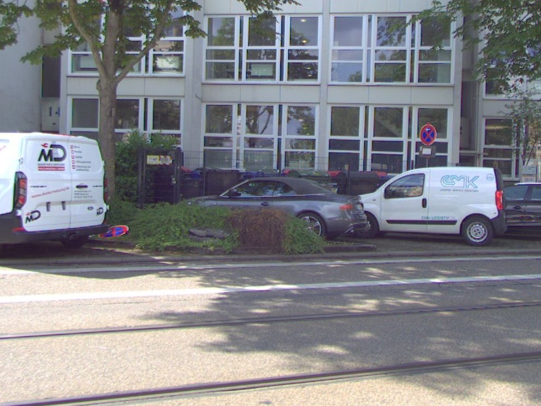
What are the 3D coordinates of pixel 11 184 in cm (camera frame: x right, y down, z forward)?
(-377, -27, 758)

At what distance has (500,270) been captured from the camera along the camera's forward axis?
27.3 feet

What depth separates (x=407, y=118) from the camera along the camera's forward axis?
22.5m

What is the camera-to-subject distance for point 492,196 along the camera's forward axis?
38.9 feet

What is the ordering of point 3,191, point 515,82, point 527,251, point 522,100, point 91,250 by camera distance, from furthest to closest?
point 522,100
point 515,82
point 527,251
point 91,250
point 3,191

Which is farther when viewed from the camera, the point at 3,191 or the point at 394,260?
the point at 394,260

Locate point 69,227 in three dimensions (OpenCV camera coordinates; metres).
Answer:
(-3.21, 0.38, 8.38)

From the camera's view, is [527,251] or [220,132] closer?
[527,251]

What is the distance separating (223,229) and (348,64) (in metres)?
19.5

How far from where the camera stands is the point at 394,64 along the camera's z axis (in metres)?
26.7

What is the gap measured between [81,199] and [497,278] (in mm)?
6537

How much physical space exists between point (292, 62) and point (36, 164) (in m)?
16.6

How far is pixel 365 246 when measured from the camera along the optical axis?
10363 mm

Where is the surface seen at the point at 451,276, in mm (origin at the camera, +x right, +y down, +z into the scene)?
(2547, 988, 7729)

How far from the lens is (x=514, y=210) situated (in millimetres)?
13682

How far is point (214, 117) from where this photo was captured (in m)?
25.8

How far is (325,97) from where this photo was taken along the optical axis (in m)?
22.7

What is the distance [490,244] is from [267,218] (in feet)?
16.2

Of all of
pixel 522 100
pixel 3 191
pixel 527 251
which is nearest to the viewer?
pixel 3 191

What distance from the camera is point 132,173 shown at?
52.3 feet

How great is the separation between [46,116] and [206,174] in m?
10.6

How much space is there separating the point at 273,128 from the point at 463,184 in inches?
477

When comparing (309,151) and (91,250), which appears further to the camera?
(309,151)
